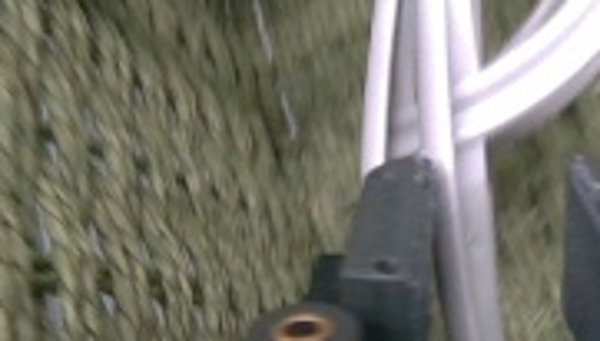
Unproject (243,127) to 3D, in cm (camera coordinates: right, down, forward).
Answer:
(-1.4, -1.1, 19.3)

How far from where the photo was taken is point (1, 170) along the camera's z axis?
109 millimetres

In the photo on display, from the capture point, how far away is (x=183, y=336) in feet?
0.434

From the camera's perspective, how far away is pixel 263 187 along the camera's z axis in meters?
0.190

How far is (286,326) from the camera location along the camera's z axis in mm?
74

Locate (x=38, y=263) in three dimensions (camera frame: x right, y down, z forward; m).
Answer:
(-0.036, 0.013, 0.108)

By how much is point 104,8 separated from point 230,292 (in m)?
0.064

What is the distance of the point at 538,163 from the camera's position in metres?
0.177

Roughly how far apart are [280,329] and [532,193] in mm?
120

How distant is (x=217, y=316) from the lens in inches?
5.73

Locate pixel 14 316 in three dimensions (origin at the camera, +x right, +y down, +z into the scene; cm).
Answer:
(-3.6, 1.9, 10.0)

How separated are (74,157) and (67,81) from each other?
0.049 ft

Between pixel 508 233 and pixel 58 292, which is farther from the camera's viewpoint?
pixel 508 233

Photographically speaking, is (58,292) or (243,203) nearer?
(58,292)

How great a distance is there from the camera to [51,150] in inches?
4.75

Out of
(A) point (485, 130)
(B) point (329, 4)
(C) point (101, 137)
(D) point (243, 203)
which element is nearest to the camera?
(A) point (485, 130)

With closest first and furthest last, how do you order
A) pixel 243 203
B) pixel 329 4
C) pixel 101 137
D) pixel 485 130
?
pixel 485 130
pixel 101 137
pixel 243 203
pixel 329 4

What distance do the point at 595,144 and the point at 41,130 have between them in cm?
12.5

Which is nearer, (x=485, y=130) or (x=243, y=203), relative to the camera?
(x=485, y=130)

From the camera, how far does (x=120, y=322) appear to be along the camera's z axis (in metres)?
0.118

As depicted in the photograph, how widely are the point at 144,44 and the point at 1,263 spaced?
7.4 centimetres

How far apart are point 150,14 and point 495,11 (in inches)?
3.50

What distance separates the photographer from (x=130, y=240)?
0.129 meters
